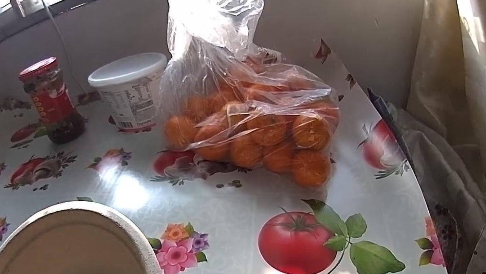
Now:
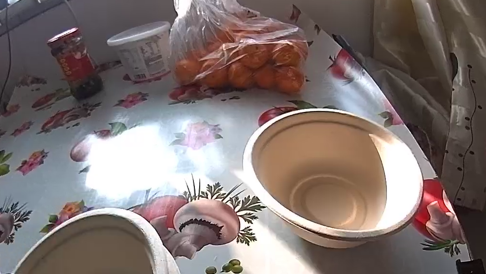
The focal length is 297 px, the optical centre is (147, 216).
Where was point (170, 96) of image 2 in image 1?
[154, 166]
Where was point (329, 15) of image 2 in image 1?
[363, 56]
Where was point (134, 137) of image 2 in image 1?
hidden
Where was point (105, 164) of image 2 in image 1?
hidden
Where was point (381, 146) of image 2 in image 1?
out of view
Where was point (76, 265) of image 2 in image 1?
out of view
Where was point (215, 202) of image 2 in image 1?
out of view
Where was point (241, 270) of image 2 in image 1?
out of view
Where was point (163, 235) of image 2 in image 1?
out of view
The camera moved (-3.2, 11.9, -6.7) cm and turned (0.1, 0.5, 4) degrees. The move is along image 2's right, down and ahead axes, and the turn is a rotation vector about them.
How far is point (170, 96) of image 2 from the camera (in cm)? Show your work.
In image 1: (154, 166)
Lens distortion: too large to triangulate
Depth by eye: about 41.8 cm
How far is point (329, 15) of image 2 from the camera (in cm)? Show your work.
In image 1: (363, 56)
Lens distortion: too large to triangulate
Depth by eye: about 42.3 cm
